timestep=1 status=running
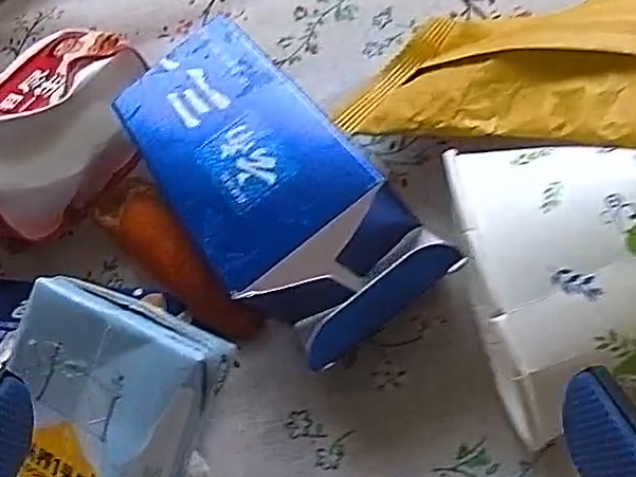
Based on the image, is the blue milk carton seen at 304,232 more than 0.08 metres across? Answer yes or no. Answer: no
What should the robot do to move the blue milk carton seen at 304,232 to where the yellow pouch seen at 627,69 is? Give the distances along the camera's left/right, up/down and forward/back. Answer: right 0.091 metres, up 0.046 metres, back 0.019 metres
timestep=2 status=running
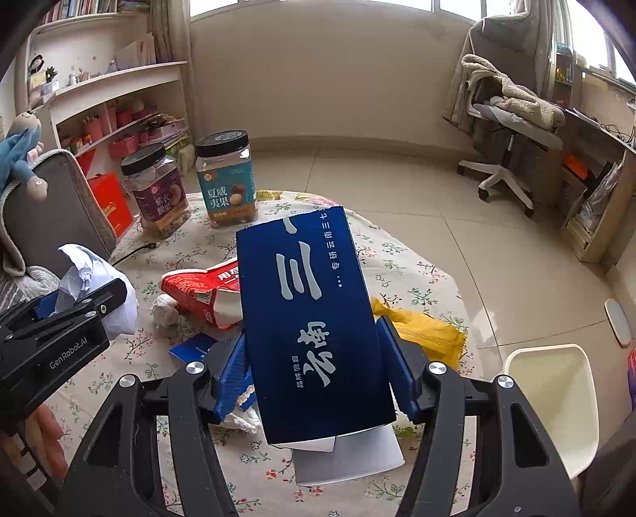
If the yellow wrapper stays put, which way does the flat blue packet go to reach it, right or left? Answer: right
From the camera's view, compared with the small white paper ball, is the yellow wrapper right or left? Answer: right
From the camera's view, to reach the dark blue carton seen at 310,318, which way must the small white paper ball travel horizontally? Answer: right
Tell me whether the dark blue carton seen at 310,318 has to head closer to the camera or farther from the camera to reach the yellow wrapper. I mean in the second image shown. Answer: farther
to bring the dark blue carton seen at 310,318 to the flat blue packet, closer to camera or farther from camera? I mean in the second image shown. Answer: farther
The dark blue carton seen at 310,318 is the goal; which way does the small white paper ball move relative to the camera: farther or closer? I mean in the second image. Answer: closer
